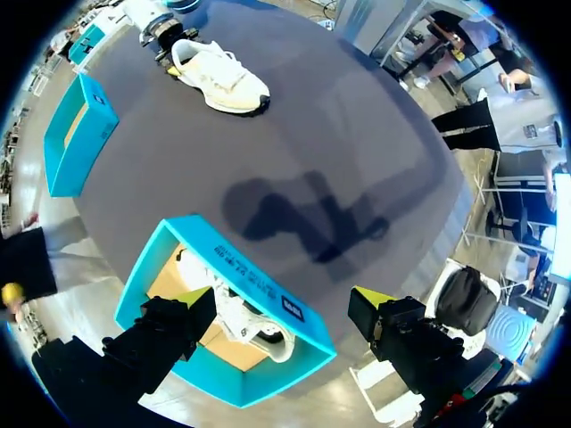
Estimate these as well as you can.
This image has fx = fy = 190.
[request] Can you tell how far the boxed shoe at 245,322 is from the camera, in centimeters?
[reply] The camera is 27.9 centimeters from the boxed shoe at 245,322.
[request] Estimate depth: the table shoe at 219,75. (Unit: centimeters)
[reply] 27.1 centimeters from the camera.
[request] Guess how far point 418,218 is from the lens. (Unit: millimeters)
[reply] I'd say 408 millimeters.
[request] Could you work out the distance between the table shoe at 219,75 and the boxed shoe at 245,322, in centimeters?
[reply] Roughly 45.5 centimeters in a straight line.
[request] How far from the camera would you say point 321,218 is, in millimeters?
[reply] Close to 390 millimeters.
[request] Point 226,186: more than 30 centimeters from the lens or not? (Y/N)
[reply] Y
